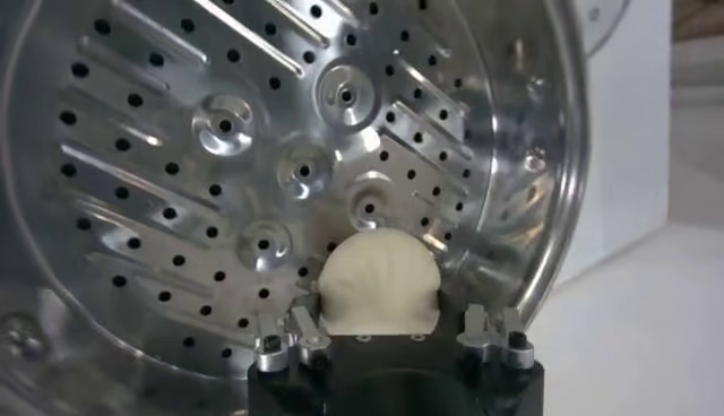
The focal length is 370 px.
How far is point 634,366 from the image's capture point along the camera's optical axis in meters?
0.421

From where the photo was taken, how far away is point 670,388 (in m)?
0.389

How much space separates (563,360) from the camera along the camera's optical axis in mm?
454

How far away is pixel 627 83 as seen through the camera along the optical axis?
51.8 cm

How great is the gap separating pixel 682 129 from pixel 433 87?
945 mm

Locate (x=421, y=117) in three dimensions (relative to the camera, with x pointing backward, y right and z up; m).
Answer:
(-0.264, 0.040, 0.069)

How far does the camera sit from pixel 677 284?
1.644 ft

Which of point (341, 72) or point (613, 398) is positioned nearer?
point (341, 72)

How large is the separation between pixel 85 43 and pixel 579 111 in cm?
28.3

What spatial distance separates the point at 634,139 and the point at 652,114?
4.7 cm

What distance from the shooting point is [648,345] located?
43.7 cm

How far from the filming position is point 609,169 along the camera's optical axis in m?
0.544

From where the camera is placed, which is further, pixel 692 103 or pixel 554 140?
pixel 692 103

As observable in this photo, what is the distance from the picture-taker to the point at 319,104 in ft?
0.758

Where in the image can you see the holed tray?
[260, 170]

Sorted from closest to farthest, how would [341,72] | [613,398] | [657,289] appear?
[341,72] → [613,398] → [657,289]

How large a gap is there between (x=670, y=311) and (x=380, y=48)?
1.643ft

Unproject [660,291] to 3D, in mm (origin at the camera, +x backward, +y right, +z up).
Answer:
(-500, 400, -103)

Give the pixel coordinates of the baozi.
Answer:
[377, 280]
